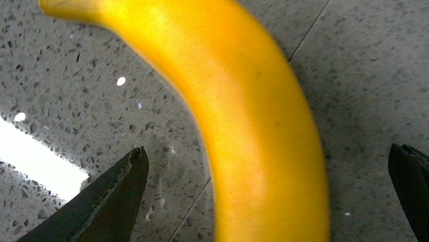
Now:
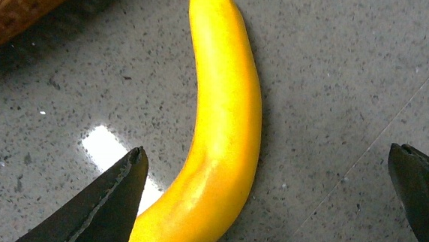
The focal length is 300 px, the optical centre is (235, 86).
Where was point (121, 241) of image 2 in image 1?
on the gripper
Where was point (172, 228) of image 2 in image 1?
out of view
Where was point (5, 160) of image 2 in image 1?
out of view
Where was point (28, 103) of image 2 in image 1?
out of view
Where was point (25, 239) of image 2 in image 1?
on the gripper
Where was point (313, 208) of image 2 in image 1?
out of view
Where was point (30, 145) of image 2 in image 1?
out of view
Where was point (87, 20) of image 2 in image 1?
out of view
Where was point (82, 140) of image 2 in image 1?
out of view
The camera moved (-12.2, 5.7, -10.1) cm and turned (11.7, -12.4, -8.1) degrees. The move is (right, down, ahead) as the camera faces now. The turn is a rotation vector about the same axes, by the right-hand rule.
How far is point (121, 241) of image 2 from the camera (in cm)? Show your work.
In image 1: it moves with the camera, so can't triangulate
Depth by eye ~ 8.3 cm
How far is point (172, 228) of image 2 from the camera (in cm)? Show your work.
In image 1: out of view, so can't triangulate
Depth by eye ~ 14.6 cm
